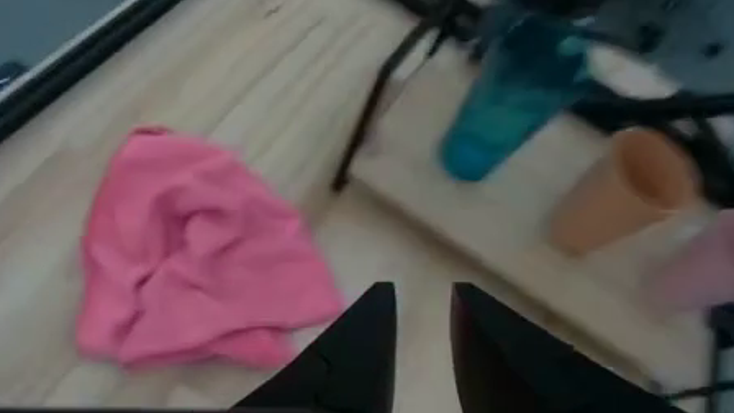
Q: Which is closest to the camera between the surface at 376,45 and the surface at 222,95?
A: Of the surface at 376,45 and the surface at 222,95, the one in front from the camera's view is the surface at 222,95.
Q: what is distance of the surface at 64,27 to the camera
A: The estimated depth of the surface at 64,27 from the camera is 156.8 cm.
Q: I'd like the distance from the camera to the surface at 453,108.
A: The surface at 453,108 appears at a camera distance of 58.2 cm.
